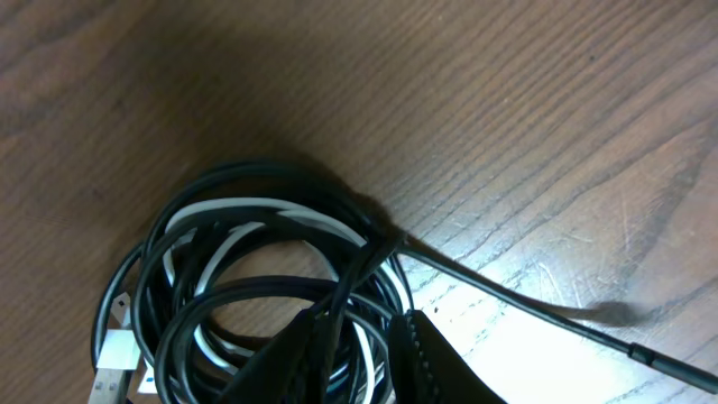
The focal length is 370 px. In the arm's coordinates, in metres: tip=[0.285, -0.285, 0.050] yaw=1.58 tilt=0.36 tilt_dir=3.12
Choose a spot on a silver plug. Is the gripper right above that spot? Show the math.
Silver plug: pixel (108, 379)
Spot straight below the gripper: (357, 290)
Gap right in the image ≈ -0.097 m
Gap up in the image ≈ -0.041 m
Image right, in the arm's axes = (cos(yaw), sin(yaw)) = (cos(1.58), sin(1.58)) = (-0.009, 1.000)
Image up, in the arm's axes = (-sin(yaw), cos(yaw)) = (-1.000, -0.009)
Move = gap right * image right + gap up * image up = -0.097 * (-0.009, 1.000) + (-0.041) * (-1.000, -0.009) = (0.042, -0.097) m
New position = tip + move = (0.285, -0.285) + (0.042, -0.097) = (0.327, -0.382) m
Length of the move = sqrt(0.042^2 + (-0.097)^2) = 0.106 m
Lined up (within 0.02 m)? 0.106 >= 0.02, so no
